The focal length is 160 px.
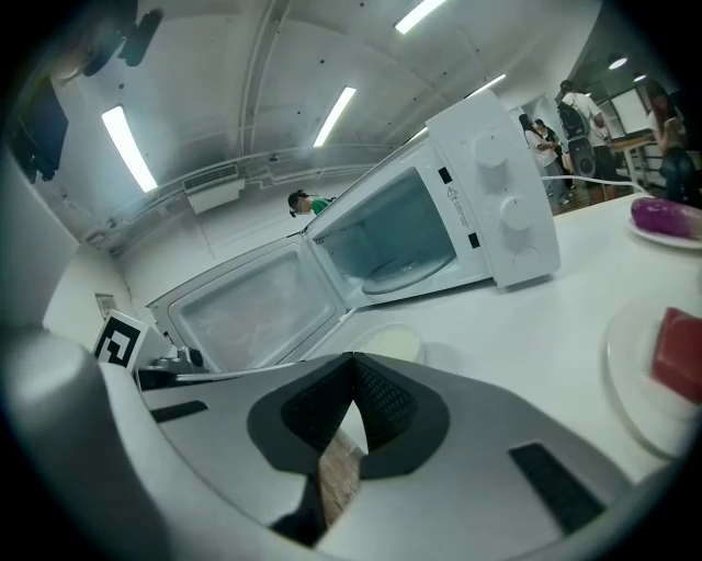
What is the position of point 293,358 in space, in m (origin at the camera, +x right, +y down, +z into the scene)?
(-0.124, 0.175, 0.310)

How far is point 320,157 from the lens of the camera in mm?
3486

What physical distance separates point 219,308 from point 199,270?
3.233m

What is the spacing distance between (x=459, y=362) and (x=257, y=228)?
359.2cm

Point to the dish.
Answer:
(385, 341)

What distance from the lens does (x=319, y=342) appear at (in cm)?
35.8

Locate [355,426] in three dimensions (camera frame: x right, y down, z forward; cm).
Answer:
(0.3, 16.0, 13.7)

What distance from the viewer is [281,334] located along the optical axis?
1.025ft

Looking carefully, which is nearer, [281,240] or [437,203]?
[437,203]

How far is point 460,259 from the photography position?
9.22 inches

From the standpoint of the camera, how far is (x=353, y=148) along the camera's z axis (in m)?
4.058

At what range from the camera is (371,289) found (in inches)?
14.12

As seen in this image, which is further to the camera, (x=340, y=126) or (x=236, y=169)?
(x=340, y=126)

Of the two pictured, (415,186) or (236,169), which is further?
(236,169)

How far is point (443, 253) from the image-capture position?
0.340m

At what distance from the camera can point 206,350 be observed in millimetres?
213

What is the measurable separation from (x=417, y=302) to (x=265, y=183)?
3730mm

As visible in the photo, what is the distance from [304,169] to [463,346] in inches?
163.08
